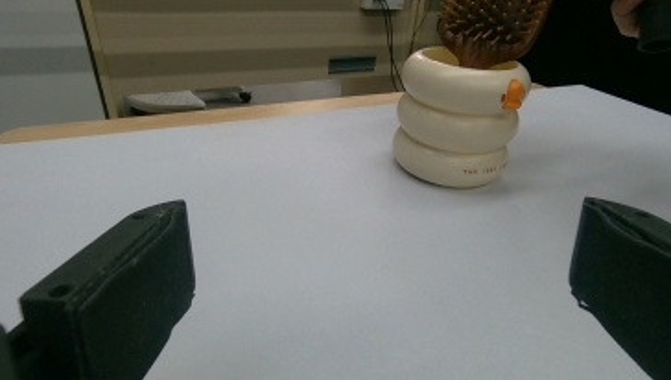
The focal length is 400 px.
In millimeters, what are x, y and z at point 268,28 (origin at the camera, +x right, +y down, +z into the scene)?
(-238, -569, 1404)

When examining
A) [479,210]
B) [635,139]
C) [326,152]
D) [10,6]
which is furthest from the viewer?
[10,6]

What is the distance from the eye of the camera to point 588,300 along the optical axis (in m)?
0.081

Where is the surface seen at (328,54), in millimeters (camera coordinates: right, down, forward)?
(-26, -529, 1555)

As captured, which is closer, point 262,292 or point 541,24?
point 262,292

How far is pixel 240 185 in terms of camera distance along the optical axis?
0.317 metres

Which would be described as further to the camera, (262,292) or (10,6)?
(10,6)

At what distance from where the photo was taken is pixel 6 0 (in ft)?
3.411

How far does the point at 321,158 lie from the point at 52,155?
0.229m

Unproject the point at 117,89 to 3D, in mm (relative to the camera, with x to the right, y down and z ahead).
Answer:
(-713, -328, 1298)

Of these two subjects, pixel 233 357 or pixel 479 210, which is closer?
pixel 233 357

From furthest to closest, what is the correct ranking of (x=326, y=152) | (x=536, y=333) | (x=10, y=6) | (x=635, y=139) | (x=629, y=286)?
(x=10, y=6) → (x=635, y=139) → (x=326, y=152) → (x=536, y=333) → (x=629, y=286)

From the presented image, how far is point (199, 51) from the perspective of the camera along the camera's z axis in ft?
4.421

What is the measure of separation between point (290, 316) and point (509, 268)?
142 mm

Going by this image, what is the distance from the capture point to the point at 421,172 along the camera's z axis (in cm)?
33.3

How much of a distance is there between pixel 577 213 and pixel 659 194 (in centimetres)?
10.0

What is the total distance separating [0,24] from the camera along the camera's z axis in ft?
3.465

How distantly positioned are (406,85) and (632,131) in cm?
34.1

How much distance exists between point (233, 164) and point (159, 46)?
114.3cm

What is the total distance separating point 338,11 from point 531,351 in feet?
4.846

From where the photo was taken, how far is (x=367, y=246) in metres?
0.262

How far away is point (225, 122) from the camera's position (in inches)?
16.82

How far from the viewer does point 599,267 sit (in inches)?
3.07
